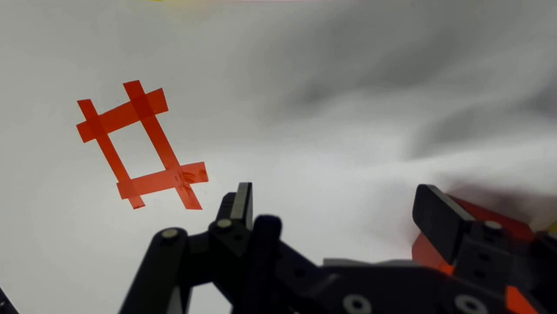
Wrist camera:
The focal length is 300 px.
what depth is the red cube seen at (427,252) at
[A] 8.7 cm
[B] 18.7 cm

B

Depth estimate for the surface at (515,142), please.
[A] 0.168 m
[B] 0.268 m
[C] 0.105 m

A

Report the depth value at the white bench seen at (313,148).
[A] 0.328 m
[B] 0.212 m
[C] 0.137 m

B

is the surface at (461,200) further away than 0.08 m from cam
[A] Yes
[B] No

A

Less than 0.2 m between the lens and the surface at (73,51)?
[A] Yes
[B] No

B

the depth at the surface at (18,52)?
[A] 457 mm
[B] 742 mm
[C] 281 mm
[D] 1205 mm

C

